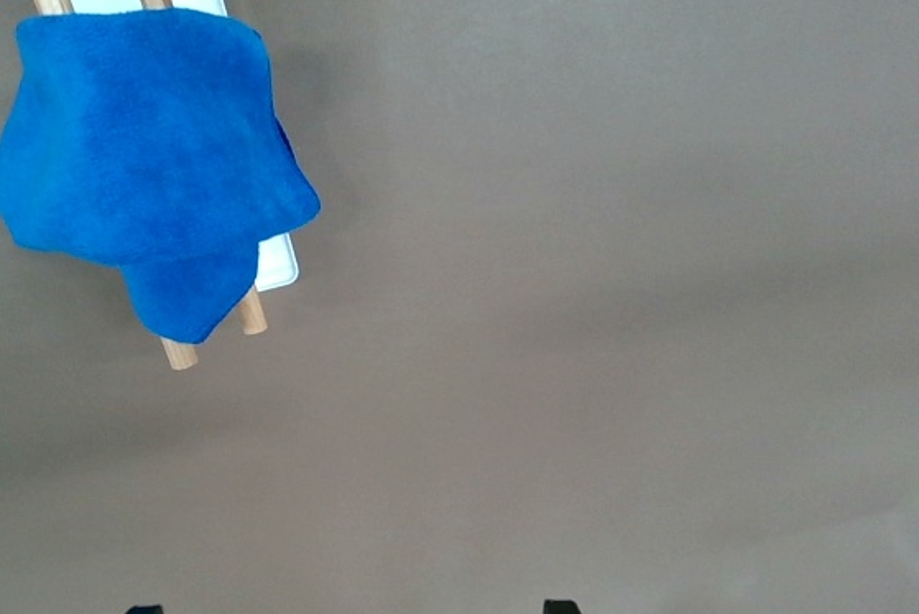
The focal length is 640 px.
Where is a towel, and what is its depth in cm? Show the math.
Position in the image: (138, 158)
Endpoints: (77, 258), (234, 18)
Size in the image = sqrt((234 - 77)**2 + (258 - 18)**2) = 287 px
Actual size ~ 14.9 cm
Depth = focal length * actual size / size in the image = 640 * 14.9 / 287 = 33.2 cm
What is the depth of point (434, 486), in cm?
56.9
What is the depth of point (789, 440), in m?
0.626
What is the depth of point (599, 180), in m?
0.495
